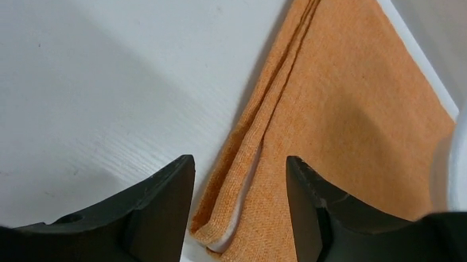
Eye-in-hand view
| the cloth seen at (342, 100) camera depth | 33.3 cm |
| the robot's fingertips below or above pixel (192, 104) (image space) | below |
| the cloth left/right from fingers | 9.8 cm to the right |
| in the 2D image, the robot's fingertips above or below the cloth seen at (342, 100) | below |
